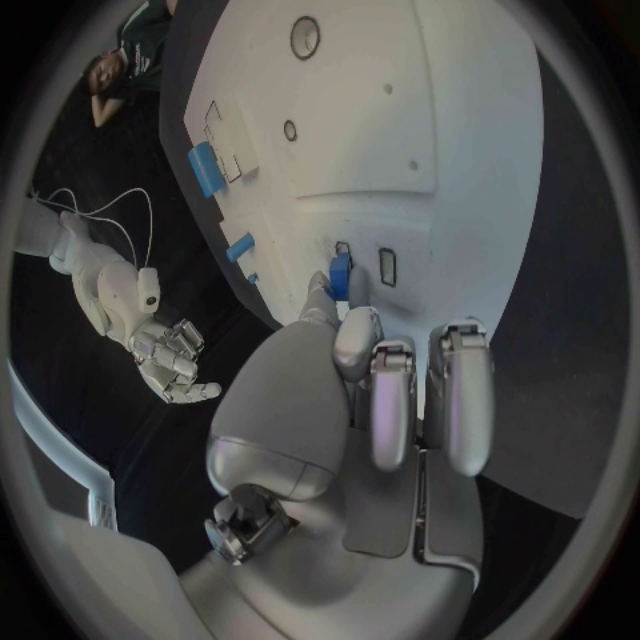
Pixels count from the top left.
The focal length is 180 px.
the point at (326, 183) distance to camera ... 0.11 metres
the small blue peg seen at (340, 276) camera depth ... 0.13 metres
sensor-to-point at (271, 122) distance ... 0.10 metres
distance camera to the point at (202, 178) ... 0.17 metres
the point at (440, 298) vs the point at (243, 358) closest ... the point at (440, 298)
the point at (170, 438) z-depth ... 0.62 metres
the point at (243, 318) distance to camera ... 0.98 metres
